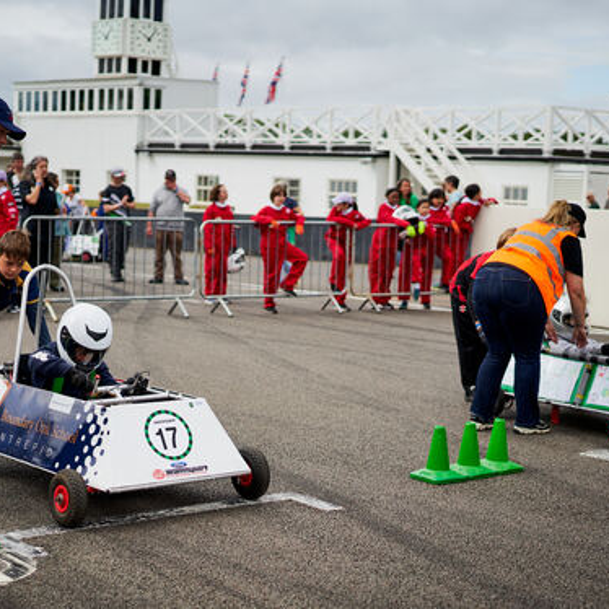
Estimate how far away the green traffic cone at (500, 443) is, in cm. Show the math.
Edge pixels: (496, 418), (518, 472)
Real size ≈ 41.0 cm
Apparent size = √((518 − 496)² + (472 − 418)²) = 58 px
Focal length ≈ 1120 px
Distance = focal length × real size ÷ apparent size = 1120 × 41.0 ÷ 58 = 791.7 cm
